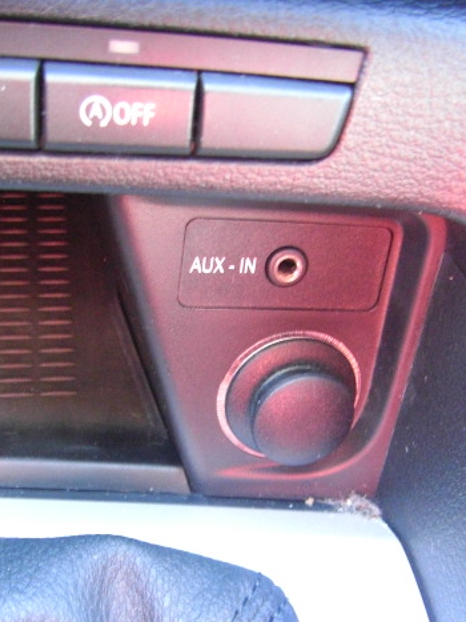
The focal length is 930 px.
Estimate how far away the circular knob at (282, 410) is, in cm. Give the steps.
Edges: (224, 402), (355, 402)
True size ~ 2.5 cm
Size in pixels = 355 - 224 = 131 px
Distance from the camera = focal length * true size / size in pixels = 930 * 2.5 / 131 = 17.7 cm
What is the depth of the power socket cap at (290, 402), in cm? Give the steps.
Edges: (224, 404), (355, 404)
True size ~ 2.5 cm
Size in pixels = 355 - 224 = 131 px
Distance from the camera = focal length * true size / size in pixels = 930 * 2.5 / 131 = 17.7 cm
